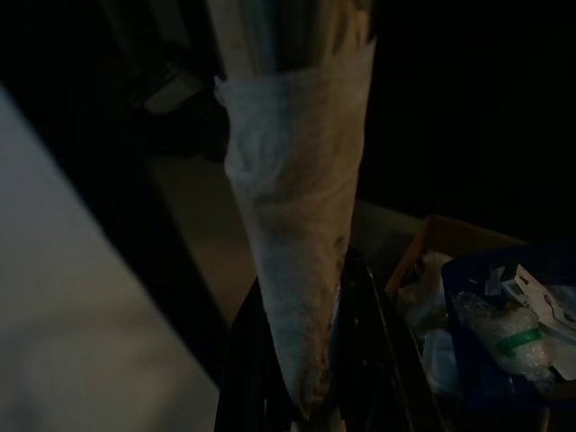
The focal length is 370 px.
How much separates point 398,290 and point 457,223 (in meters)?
0.195

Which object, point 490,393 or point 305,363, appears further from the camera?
point 490,393

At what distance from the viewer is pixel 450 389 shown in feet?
1.929

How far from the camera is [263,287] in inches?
2.40

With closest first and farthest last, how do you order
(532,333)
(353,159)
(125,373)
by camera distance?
(353,159)
(125,373)
(532,333)

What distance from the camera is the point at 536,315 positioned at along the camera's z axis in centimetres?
51.6

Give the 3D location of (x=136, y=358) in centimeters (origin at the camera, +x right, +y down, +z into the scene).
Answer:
(-11.5, 10.7, 27.4)

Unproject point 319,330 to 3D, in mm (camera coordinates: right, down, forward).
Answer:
(5, 20, 63)

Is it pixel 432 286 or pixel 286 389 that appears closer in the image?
pixel 286 389

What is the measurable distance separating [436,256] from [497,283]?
211 millimetres

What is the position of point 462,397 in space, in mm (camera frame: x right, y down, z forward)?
(248, 262, 527)

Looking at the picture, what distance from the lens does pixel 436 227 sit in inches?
32.60

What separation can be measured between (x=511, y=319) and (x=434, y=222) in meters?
0.338

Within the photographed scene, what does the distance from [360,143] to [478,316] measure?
585mm

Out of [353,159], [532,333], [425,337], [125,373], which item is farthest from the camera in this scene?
[425,337]

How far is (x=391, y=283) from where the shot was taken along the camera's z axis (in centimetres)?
75.0

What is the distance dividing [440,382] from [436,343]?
0.061 meters

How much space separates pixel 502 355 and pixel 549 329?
0.074m

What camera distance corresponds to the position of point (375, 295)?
0.075 metres

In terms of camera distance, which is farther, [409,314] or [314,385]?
[409,314]

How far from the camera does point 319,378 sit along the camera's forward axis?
2.72 inches

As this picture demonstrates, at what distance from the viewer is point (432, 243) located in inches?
33.41

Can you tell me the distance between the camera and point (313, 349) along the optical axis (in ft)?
0.213
